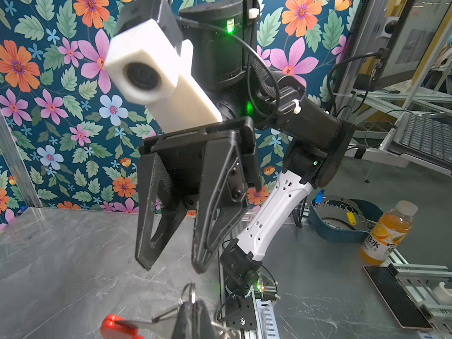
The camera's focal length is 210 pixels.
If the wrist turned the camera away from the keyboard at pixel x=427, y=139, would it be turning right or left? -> left
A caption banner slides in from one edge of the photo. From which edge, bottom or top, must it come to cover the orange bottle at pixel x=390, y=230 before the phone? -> top
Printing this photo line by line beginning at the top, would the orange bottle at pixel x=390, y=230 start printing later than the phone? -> no
